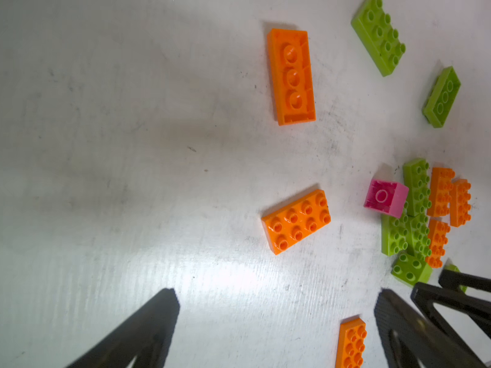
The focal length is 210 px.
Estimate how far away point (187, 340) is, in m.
0.159
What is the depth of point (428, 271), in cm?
24.7
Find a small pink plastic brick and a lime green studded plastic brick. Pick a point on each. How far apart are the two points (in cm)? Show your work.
Small pink plastic brick: pixel (387, 193), depth ≈ 21.2 cm
Lime green studded plastic brick: pixel (371, 22), depth ≈ 18.8 cm
Gap across the image ≈ 15.1 cm
Depth gap = 21.2 - 18.8 = 2.4 cm
Total distance = sqrt(gap across the image^2 + depth gap^2) = sqrt(15.1^2 + 2.4^2) = 15.3 cm
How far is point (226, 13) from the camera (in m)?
0.146
